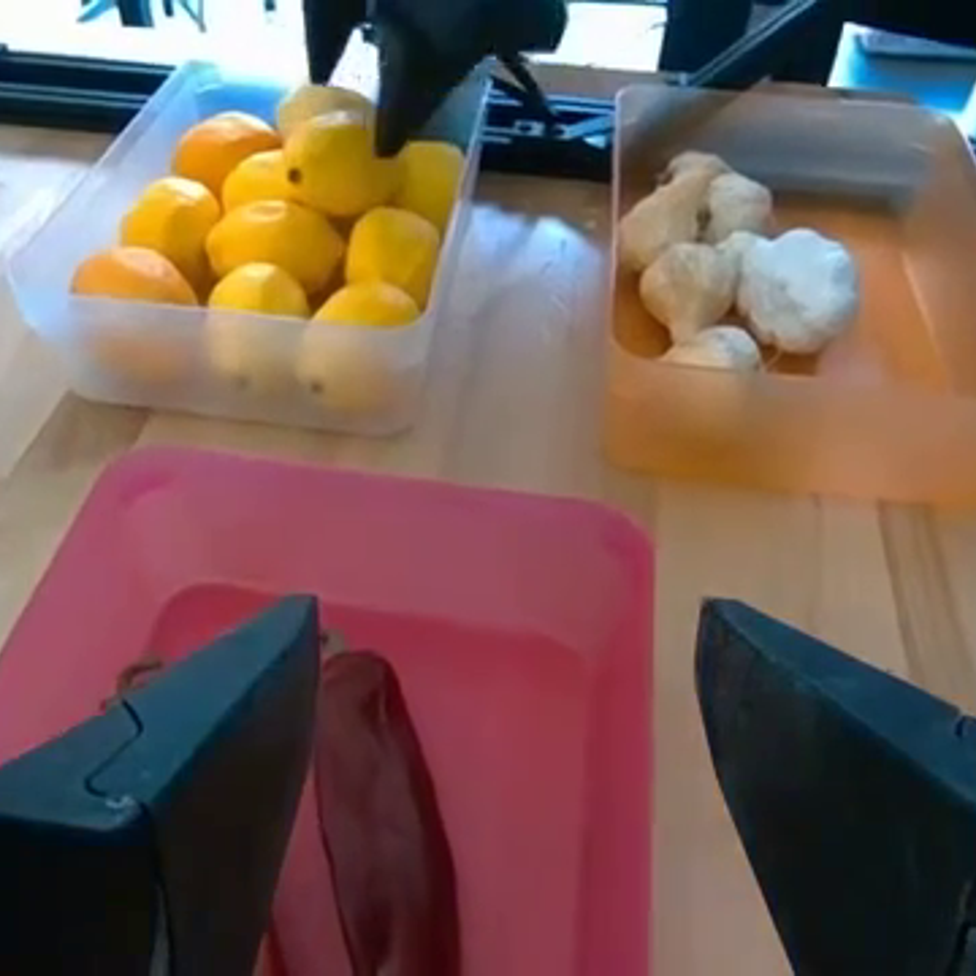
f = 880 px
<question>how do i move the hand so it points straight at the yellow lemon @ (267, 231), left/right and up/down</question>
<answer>Aiming the tool tip at the yellow lemon @ (267, 231) without moving forward requires 8.7 centimetres left and 3.0 centimetres up.</answer>
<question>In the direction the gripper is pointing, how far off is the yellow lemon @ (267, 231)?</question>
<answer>Along where the gripper points, the separation between its tips and the yellow lemon @ (267, 231) is 36.4 centimetres.</answer>
